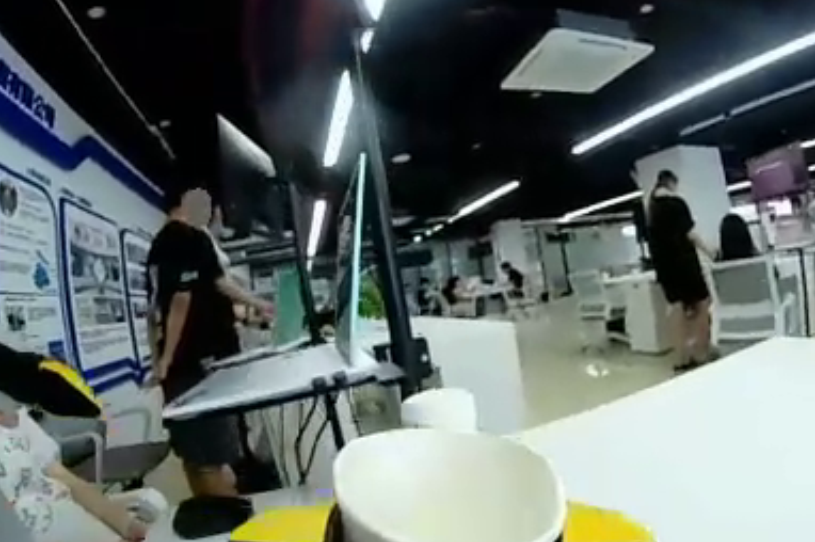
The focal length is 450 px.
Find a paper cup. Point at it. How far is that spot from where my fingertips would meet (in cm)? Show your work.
Where the fingertips would meet: pixel (476, 491), depth ≈ 12.8 cm
Paper cup: pixel (434, 408), depth ≈ 18.8 cm
Forward = object depth - fingertip depth = 18.8 - 12.8 = 6.0 cm
Right of the fingertips ≈ -1.3 cm
Down from the fingertips ≈ -1.3 cm
Straight-line distance = √(forward² + right² + down²) = √(6.0² + (-1.3)² + (-1.3)²) = 6.3 cm
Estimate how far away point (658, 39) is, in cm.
279.5
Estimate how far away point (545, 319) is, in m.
5.20
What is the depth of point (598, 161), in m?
5.39
